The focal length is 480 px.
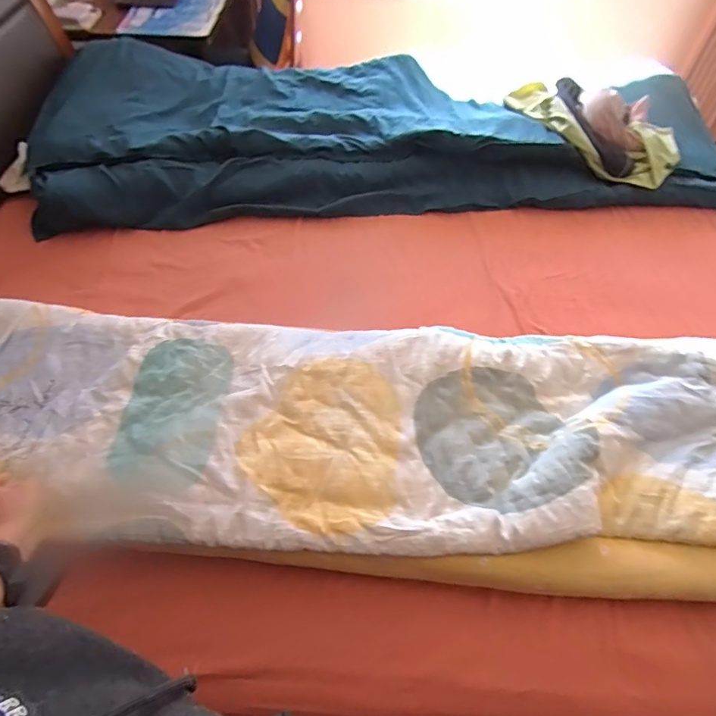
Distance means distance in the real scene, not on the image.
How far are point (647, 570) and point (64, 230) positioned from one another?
1.394 m

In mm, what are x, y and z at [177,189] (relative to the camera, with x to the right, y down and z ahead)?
(-440, -413, 1176)

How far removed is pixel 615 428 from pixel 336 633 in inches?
20.72

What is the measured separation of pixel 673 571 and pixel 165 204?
1260 mm

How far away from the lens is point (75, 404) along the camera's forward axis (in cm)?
79.5

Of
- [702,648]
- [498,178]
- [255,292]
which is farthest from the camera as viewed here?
[498,178]

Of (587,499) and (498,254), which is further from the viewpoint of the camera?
(498,254)

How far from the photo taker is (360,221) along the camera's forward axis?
124.1 centimetres

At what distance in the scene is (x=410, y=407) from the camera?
78.4cm

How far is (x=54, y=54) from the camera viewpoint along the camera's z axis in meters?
1.577

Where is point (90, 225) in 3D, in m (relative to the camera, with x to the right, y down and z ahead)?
(-0.658, -0.328, 1.192)

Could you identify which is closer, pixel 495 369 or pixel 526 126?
pixel 495 369

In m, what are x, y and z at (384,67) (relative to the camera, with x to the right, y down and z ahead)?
(0.087, -0.930, 1.517)

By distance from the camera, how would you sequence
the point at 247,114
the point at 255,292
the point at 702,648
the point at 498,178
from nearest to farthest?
the point at 702,648 < the point at 255,292 < the point at 498,178 < the point at 247,114

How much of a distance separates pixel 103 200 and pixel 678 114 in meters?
1.606

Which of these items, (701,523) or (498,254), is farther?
(498,254)

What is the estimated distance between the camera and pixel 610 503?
713 millimetres

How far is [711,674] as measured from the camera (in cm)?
64.3

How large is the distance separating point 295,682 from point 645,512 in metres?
0.558

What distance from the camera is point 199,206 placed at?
1.197 meters

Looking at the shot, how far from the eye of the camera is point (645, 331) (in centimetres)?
102.5

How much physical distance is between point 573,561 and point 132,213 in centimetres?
119.4

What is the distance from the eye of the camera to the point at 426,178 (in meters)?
1.252
